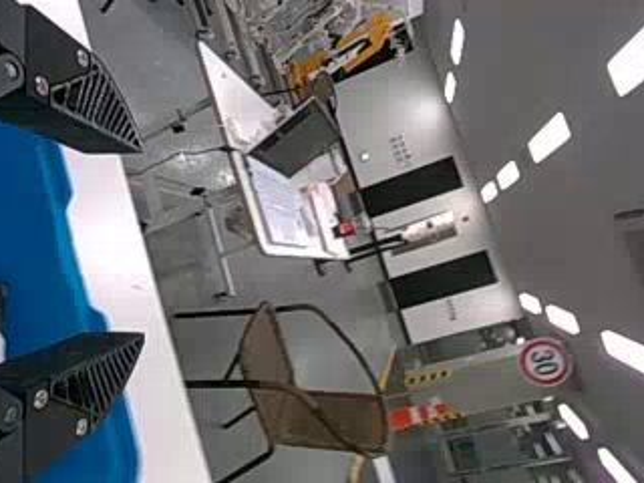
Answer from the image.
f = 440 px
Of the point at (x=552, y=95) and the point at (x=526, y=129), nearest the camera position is the point at (x=552, y=95).
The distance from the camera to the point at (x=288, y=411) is 163 cm.
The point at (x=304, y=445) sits 149 cm from the camera.
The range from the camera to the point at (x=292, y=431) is 156 cm.
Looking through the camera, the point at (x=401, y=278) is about 925 cm away.
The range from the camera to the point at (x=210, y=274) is 226 cm.
